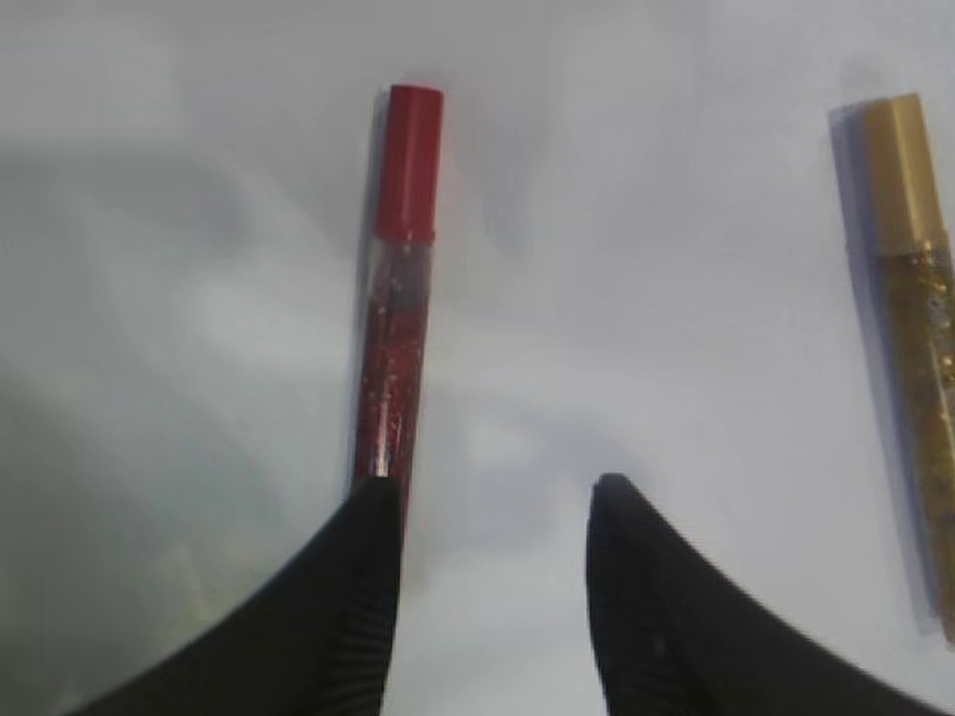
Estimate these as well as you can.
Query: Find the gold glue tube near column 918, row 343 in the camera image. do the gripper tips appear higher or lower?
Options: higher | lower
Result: lower
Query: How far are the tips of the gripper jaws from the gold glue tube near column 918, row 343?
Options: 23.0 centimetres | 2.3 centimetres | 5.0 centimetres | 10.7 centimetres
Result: 10.7 centimetres
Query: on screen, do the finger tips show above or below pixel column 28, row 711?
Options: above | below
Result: above
